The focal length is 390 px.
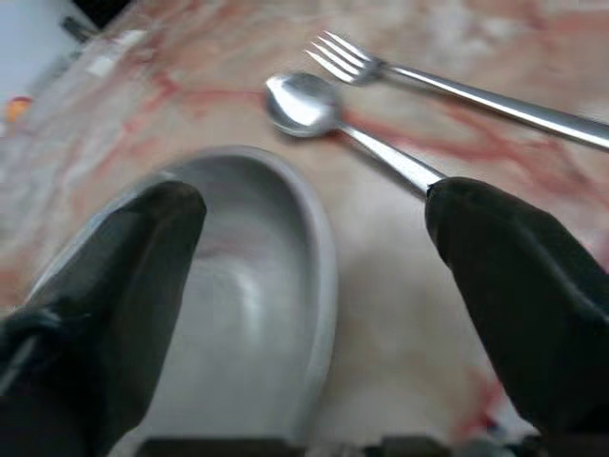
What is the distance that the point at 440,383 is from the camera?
0.094 m

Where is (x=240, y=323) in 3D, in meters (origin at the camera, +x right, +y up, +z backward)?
(-0.025, -0.039, -0.149)

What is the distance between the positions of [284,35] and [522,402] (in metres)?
0.293

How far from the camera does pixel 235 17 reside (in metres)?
0.387

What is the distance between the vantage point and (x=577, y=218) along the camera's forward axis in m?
0.106

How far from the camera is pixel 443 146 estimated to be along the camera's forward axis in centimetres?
15.5

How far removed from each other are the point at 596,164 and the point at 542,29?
0.085m

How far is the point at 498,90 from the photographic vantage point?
0.529ft

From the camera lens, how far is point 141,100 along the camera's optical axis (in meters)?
0.380

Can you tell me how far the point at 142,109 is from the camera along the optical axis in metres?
0.361

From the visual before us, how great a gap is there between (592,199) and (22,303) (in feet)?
1.022

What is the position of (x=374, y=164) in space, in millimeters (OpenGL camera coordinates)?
(31, 25, -166)

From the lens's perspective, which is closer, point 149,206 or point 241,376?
point 149,206

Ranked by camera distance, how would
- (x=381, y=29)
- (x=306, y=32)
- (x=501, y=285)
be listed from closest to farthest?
1. (x=501, y=285)
2. (x=381, y=29)
3. (x=306, y=32)

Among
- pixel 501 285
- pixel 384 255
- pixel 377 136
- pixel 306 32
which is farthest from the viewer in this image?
pixel 306 32

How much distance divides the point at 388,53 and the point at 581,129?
0.113 metres

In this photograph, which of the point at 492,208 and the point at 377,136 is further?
the point at 377,136

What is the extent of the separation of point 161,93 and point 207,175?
8.72 inches

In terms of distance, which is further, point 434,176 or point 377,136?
point 377,136

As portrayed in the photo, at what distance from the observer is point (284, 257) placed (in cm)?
15.4

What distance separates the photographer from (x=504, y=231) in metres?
0.069

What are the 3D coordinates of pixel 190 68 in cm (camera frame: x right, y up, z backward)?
(-10.7, 14.8, -36.5)

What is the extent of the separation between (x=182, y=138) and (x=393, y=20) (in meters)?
0.162
